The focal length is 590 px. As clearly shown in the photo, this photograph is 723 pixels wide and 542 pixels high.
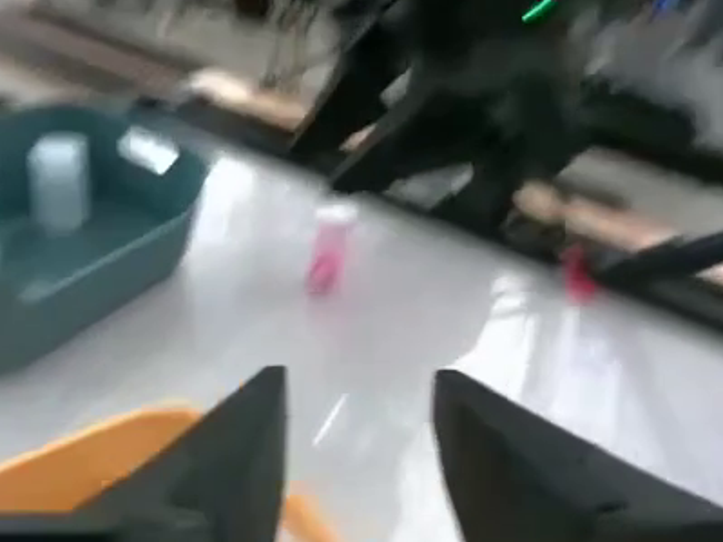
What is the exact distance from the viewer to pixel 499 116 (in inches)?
11.01

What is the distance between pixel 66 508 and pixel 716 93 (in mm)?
1092

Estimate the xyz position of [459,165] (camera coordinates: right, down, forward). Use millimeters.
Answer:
(49, -53, 305)

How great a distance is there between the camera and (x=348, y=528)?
10.91 inches

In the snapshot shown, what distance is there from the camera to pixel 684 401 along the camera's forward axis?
0.424 meters

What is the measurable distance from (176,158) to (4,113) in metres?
0.118

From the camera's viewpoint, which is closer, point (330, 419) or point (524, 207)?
point (330, 419)

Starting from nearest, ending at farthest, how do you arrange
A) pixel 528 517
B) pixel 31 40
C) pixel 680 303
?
pixel 528 517, pixel 680 303, pixel 31 40

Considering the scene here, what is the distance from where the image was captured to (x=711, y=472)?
37.1cm

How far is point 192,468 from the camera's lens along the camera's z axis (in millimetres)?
65

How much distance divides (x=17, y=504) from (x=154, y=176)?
0.928 ft

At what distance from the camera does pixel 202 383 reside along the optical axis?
32.9cm

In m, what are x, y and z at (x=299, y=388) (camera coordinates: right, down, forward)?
(-0.037, 0.070, 0.345)

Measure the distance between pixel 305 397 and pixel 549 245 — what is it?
29.7 cm

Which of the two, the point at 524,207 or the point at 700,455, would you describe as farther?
the point at 524,207

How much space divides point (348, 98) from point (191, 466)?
11.66 inches

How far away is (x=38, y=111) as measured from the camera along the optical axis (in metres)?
0.399

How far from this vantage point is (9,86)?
8.658ft

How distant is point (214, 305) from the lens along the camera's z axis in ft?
1.271

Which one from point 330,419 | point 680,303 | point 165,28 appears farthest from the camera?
point 165,28

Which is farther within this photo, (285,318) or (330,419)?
(285,318)

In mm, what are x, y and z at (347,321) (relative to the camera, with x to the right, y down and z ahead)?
(-11, 35, 408)

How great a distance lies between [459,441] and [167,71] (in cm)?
353.2
